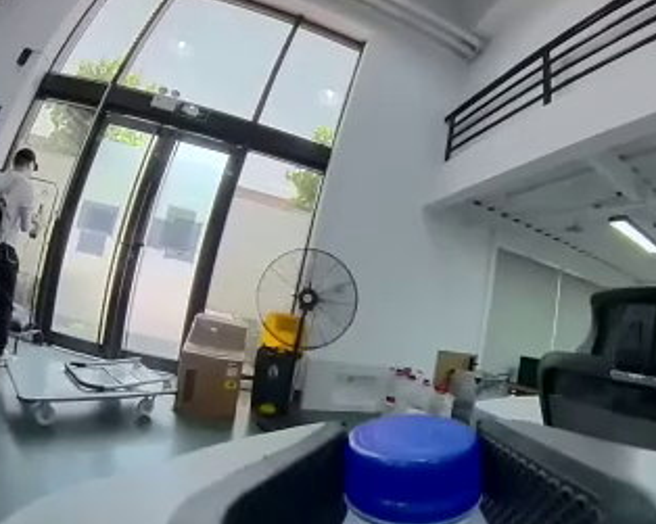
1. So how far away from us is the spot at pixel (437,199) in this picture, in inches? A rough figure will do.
134 inches
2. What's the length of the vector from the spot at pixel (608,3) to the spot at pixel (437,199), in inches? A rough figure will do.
101 inches
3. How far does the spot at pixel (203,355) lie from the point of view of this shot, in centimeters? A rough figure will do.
243 centimeters
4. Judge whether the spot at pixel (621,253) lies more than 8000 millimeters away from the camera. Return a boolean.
False
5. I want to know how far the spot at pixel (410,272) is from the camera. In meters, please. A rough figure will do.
3.57 meters
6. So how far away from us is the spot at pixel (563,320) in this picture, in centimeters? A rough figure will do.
435 centimeters
